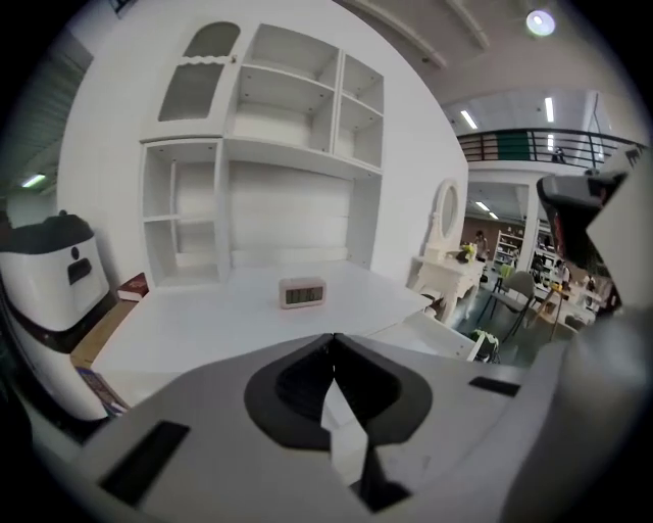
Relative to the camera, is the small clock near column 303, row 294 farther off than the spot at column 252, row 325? yes
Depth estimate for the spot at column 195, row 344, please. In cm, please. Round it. approx. 24 centimetres
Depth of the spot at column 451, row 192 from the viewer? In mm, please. approx. 1409 millimetres
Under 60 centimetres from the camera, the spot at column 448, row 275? no
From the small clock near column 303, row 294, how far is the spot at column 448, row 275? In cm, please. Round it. approx. 122 centimetres
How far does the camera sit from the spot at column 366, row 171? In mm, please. approx. 668 millimetres
